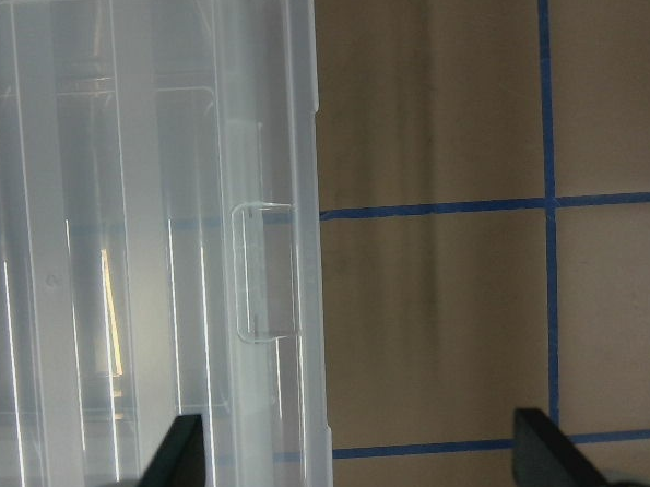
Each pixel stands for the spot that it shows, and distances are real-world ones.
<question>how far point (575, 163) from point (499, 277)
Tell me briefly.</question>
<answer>I'd say 13.3 cm.</answer>
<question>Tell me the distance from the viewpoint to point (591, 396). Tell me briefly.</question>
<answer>51.1 cm from the camera.</answer>
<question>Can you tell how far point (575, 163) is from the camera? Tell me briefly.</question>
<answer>Looks like 49.1 cm.</answer>
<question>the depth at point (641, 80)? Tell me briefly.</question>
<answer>48.5 cm or so.</answer>
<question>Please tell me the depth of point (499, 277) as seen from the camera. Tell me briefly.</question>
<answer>I'd say 50.0 cm.</answer>
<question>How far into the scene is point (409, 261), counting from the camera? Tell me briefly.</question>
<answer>I'd say 49.8 cm.</answer>
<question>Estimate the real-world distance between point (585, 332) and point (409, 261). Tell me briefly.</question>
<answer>Estimated: 19.0 cm.</answer>
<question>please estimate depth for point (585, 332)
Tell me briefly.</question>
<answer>Roughly 50.5 cm from the viewpoint.</answer>
